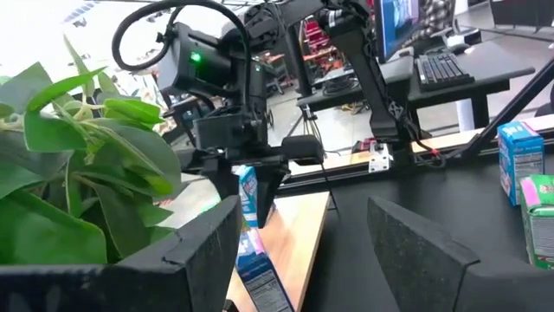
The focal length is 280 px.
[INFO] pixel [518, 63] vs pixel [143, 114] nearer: pixel [143, 114]
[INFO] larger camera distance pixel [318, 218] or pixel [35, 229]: pixel [318, 218]
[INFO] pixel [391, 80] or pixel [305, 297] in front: pixel [305, 297]
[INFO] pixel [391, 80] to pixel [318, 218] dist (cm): 69.6
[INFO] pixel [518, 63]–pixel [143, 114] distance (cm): 130.4
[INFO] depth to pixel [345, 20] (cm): 50.3
